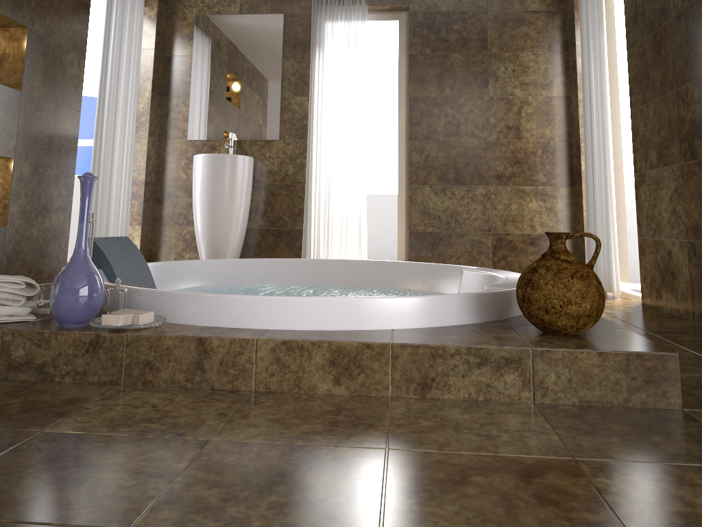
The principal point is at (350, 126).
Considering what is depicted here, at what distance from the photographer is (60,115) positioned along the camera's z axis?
3.52 m

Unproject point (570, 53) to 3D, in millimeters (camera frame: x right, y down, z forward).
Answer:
(1734, -583, 4675)

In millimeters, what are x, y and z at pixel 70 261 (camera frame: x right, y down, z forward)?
(-754, 360, 1594)

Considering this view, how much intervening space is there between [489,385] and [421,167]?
130 inches

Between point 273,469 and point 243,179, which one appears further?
point 243,179

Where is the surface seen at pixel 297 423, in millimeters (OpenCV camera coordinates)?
(-109, 607, 1214)

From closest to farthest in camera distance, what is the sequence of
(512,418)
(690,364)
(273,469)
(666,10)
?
(273,469)
(512,418)
(690,364)
(666,10)

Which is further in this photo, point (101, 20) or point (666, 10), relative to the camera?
point (101, 20)

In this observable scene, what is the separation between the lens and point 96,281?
1.59 metres

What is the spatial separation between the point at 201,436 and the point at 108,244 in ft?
5.13

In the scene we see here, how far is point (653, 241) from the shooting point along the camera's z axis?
3.11 metres

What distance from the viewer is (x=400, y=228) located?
473 cm

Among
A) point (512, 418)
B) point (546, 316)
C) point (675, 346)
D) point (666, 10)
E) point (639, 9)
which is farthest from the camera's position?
point (639, 9)

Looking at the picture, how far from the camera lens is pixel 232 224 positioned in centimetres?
438

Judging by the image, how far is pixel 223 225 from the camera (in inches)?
171

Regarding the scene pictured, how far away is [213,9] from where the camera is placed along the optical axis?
506cm

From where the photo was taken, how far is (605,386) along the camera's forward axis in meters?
1.38

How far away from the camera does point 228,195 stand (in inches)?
172

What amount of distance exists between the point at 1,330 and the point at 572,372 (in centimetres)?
143

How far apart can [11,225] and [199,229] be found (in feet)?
4.84

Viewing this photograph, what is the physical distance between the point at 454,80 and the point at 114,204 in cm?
272

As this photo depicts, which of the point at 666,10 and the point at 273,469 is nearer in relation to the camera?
the point at 273,469

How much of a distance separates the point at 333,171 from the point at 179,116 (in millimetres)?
1378
